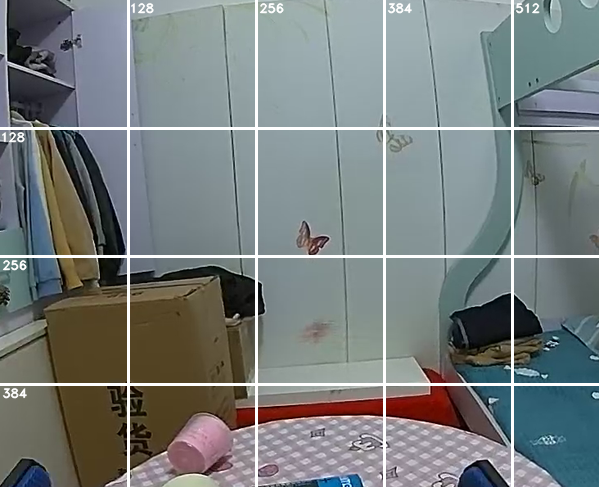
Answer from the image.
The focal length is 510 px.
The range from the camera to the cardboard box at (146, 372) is 123cm.
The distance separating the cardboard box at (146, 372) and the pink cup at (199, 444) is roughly 72cm.
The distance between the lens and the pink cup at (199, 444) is 58cm.
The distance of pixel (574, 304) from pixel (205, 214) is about 155cm.
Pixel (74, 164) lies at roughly 161cm from the camera.
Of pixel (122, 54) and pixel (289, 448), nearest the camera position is pixel (289, 448).
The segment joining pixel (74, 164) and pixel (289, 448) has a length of 135cm.
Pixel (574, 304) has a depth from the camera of 189cm.
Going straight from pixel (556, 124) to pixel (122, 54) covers 172cm.
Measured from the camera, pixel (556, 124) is 181cm away.
